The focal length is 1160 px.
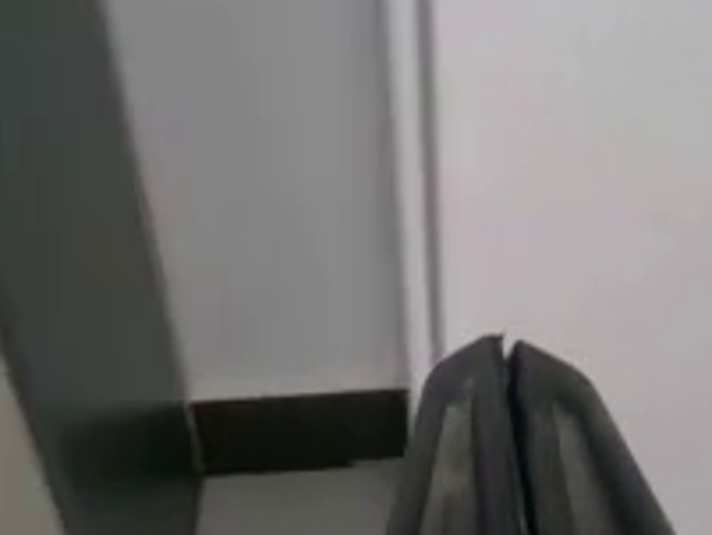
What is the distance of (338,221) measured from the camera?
0.792 metres

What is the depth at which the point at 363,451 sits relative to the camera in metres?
0.897

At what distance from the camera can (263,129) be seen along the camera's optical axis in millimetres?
754

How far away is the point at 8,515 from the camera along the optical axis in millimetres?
555

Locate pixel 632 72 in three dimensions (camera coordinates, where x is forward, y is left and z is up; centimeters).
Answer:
(43.6, -10.2, 7.1)

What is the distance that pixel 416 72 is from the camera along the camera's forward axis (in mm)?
439

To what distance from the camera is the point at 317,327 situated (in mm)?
838

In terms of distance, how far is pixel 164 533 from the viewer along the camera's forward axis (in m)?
0.738

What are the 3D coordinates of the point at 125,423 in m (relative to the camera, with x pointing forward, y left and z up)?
(0.672, 0.132, -0.091)

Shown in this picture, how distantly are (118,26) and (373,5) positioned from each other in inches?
5.94

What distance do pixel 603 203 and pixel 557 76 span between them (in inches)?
2.31

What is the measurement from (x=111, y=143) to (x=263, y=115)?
0.102 m

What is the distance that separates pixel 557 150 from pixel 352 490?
0.481 meters

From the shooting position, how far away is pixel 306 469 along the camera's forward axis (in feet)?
2.944

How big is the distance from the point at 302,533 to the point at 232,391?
11.9 cm

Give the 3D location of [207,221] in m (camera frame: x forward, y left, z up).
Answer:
(0.789, 0.098, 0.028)

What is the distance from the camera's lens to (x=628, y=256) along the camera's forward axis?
1.573 ft
